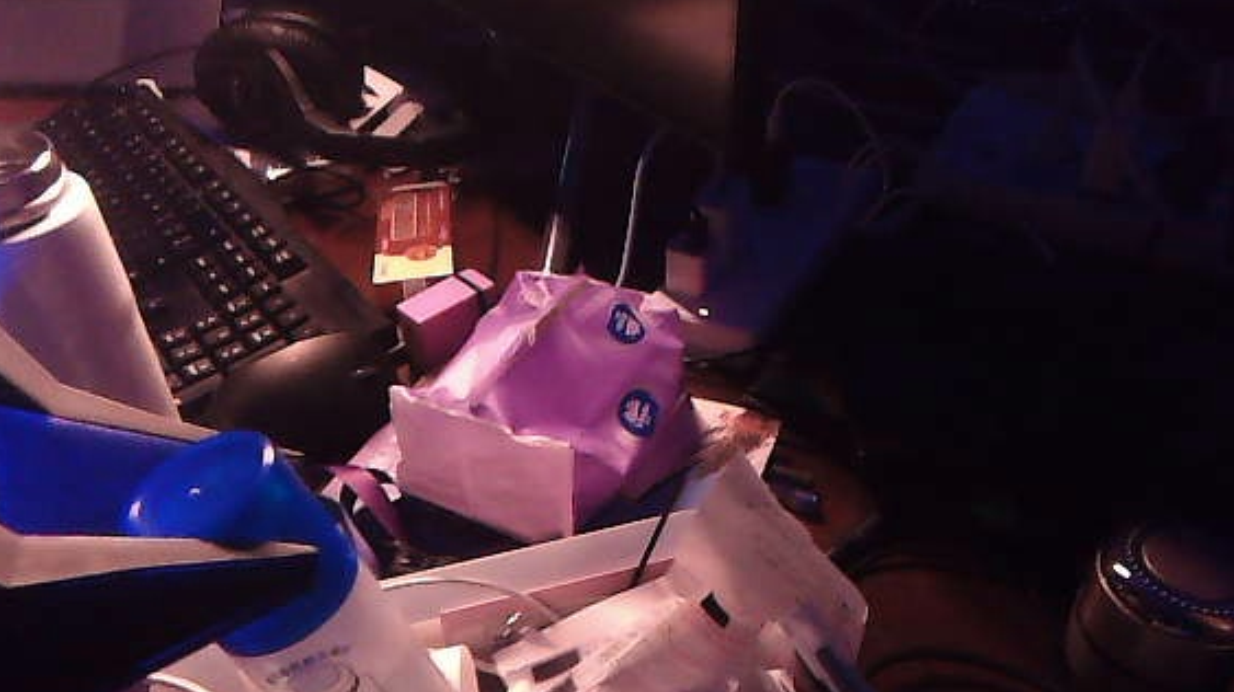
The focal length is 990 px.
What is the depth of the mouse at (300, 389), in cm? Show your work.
Physical size ≈ 5.9 cm
Opposite edges: (300, 340), (300, 452)
Size in pixels = 452 - 340 = 112 px
Depth = focal length · physical size / size in pixels = 990 · 5.9 / 112 = 52.2 cm
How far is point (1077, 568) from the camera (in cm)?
46.9
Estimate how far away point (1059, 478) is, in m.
0.509
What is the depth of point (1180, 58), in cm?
68.5
